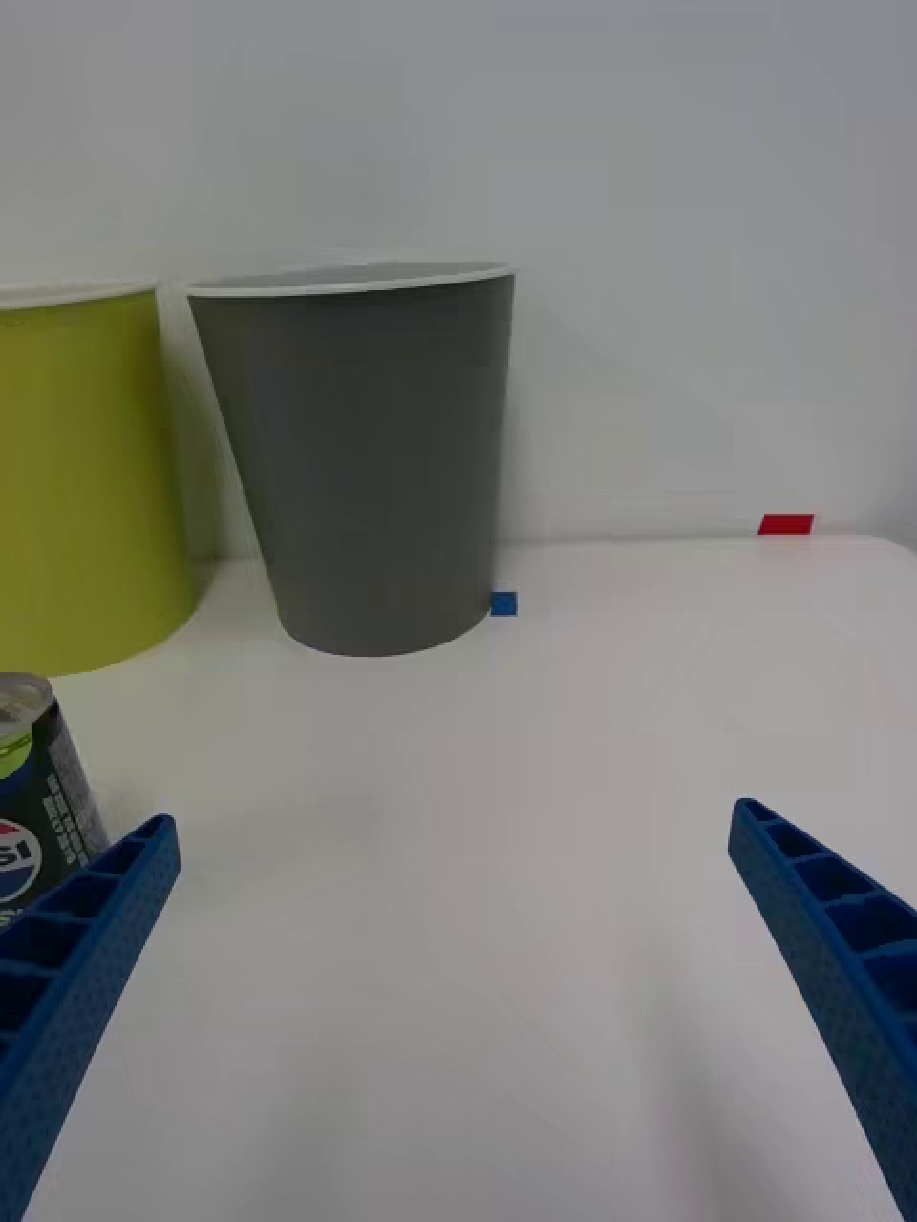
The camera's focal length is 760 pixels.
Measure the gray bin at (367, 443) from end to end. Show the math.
Physical size ≈ 27.9 cm
Edge pixels: (351, 268), (351, 653)
Size in the image = 653 - 268 = 385 px
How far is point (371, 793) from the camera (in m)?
0.375
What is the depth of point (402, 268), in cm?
54.0
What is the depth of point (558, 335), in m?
0.570
